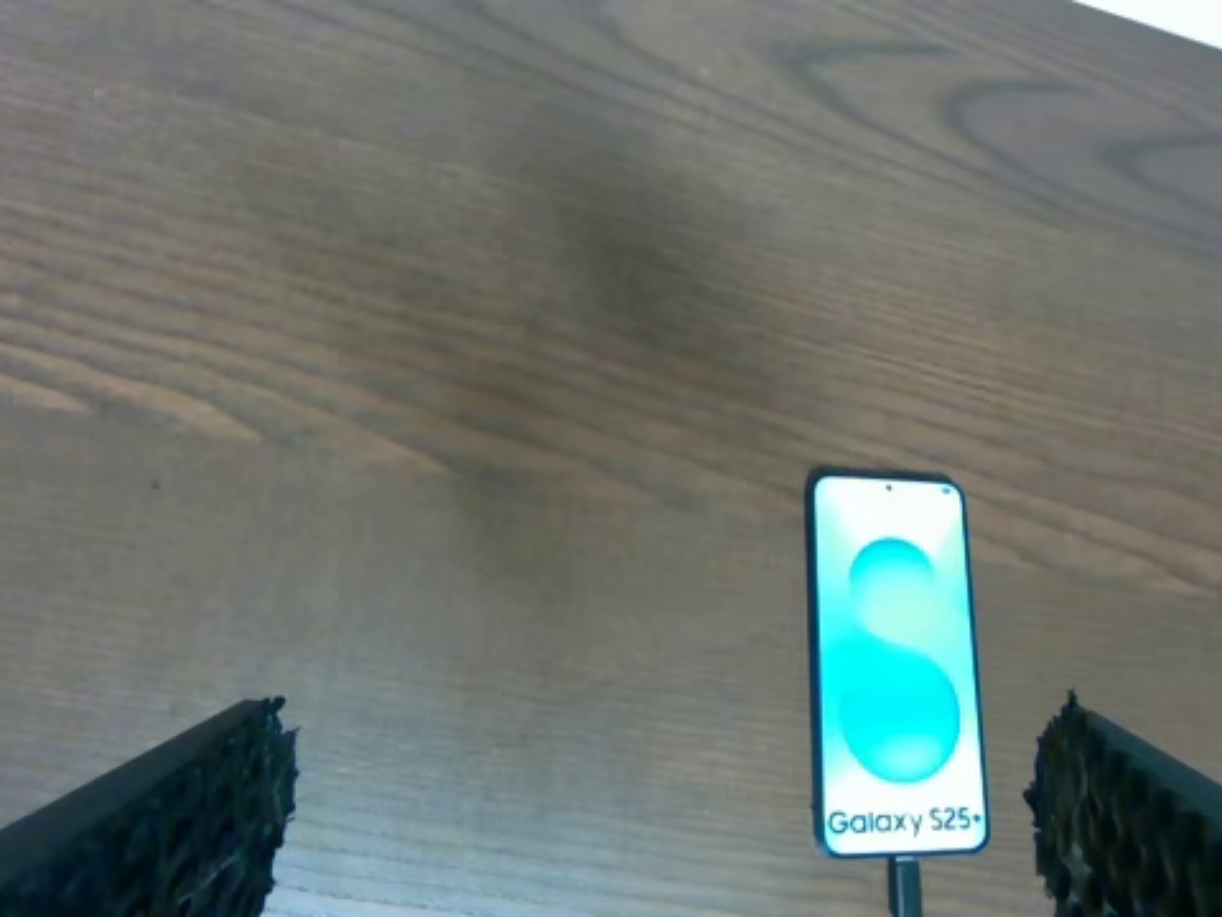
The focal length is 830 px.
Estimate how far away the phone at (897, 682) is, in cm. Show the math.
Real span: about 16.0 cm
Endpoints: (893, 473), (902, 855)
Apparent span = sqrt((902 - 893)^2 + (855 - 473)^2) = 382 px
Depth = focal length * real span / apparent span = 830 * 16.0 / 382 = 34.8 cm
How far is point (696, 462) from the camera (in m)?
0.363
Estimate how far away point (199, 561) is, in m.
0.306
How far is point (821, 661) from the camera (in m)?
0.346
